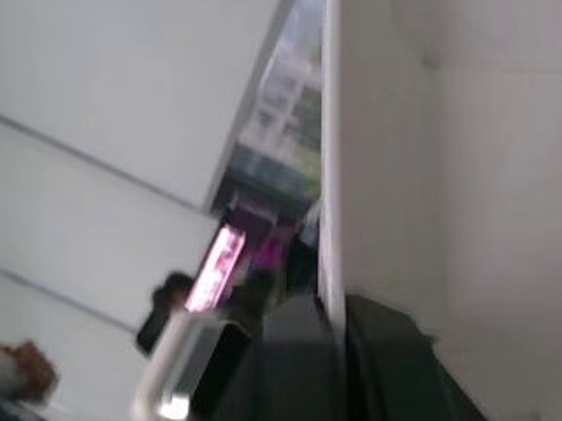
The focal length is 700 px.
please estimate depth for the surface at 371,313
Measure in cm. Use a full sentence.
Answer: Relative to the camera, the surface at 371,313 sits at a depth of 8.5 cm.
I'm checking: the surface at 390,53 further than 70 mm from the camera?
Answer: yes
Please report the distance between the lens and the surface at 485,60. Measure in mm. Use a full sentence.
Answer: The surface at 485,60 has a depth from the camera of 131 mm.
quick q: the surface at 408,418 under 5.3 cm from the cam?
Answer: no
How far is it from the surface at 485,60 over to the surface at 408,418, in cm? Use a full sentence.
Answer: The estimated distance from the surface at 408,418 to the surface at 485,60 is 8.3 cm.
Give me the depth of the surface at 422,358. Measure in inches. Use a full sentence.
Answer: From the viewpoint of this photo, the surface at 422,358 is 2.9 in away.
